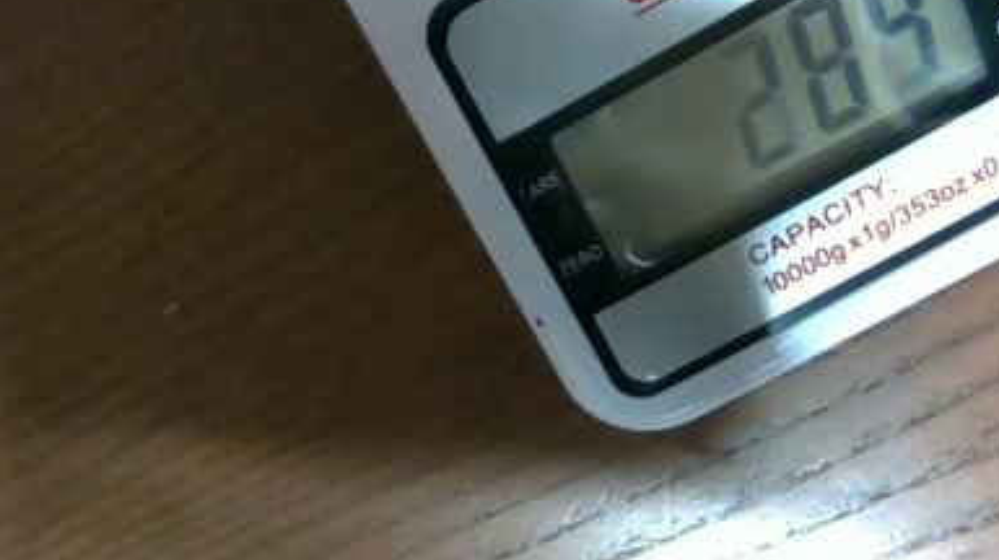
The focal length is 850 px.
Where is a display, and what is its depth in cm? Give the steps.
Position in the image: (813, 84)
Opposite edges: (588, 207), (963, 1)
Apparent size = √((963 − 588)² + (207 − 1)²) = 428 px
Real size ≈ 5.1 cm
Distance = focal length × real size ÷ apparent size = 850 × 5.1 ÷ 428 = 10.1 cm
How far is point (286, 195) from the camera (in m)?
0.124
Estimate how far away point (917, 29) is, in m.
0.101
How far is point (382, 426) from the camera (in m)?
0.131
